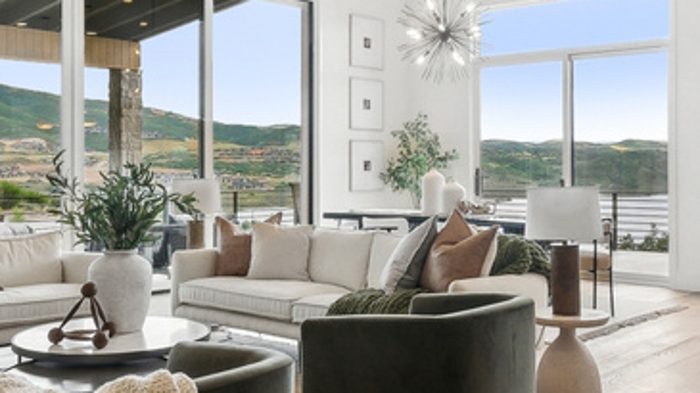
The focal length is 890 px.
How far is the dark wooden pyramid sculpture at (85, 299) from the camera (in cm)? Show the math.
Edges: (94, 283), (51, 344)
True size: about 29.1 cm
Apparent size = sqrt((94 - 51)^2 + (344 - 283)^2) = 75 px
Depth = focal length * true size / apparent size = 890 * 29.1 / 75 = 345.3 cm
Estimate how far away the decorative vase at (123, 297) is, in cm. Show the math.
Edges: (119, 250), (119, 334)
True size: about 34.6 cm
Apparent size = 334 - 250 = 84 px
Depth = focal length * true size / apparent size = 890 * 34.6 / 84 = 366.6 cm
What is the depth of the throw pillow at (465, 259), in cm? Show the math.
Edges: (421, 275), (496, 250)
True size: about 37.4 cm
Apparent size = sqrt((496 - 421)^2 + (275 - 250)^2) = 79 px
Depth = focal length * true size / apparent size = 890 * 37.4 / 79 = 421.3 cm
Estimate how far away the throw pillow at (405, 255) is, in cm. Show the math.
Edges: (428, 217), (403, 288)
True size: about 36.9 cm
Apparent size = sqrt((428 - 403)^2 + (288 - 217)^2) = 75 px
Depth = focal length * true size / apparent size = 890 * 36.9 / 75 = 437.9 cm
